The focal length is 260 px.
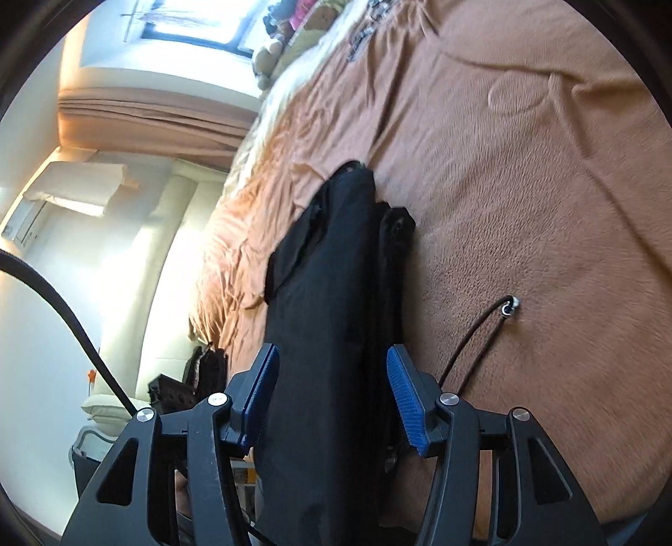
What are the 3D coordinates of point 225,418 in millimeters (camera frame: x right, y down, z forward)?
(-35, 44, 74)

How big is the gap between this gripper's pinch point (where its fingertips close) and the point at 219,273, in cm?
97.1

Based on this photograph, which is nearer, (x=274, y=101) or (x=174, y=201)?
(x=274, y=101)

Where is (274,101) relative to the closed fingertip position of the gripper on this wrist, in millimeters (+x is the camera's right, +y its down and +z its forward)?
(-250, -809, 785)

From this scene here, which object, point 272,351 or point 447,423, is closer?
point 447,423

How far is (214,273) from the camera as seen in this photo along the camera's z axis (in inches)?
39.52

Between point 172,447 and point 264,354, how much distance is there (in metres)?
0.06

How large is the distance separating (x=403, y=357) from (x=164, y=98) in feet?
5.94

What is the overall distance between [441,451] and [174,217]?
1.91 meters

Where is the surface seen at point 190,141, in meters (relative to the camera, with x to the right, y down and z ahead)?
(-0.890, -0.894, 1.319)

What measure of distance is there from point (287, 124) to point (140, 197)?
4.607 ft

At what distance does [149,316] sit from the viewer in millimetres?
1285

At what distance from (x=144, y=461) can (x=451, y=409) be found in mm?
91

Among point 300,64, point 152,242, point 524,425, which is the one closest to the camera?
point 524,425

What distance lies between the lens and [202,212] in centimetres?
161.7

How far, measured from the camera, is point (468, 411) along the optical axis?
0.07 metres

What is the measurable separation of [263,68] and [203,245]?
1027 millimetres

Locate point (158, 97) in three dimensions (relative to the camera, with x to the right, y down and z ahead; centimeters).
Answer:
(-103.7, -111.3, 102.5)

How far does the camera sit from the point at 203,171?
1.59m

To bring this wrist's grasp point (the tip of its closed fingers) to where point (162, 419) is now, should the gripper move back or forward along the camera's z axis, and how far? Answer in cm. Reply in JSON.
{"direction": "back", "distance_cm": 6.0}

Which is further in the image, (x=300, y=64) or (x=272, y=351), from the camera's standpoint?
(x=300, y=64)

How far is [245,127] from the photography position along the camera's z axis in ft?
4.51

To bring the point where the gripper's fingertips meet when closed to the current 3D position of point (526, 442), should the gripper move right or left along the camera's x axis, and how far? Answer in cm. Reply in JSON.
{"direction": "right", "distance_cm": 5.5}

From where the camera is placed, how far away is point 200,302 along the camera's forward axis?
0.95m

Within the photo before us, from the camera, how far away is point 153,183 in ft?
4.90

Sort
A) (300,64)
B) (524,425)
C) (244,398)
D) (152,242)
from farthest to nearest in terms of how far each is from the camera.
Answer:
1. (152,242)
2. (300,64)
3. (244,398)
4. (524,425)

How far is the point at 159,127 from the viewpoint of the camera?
114.2 cm
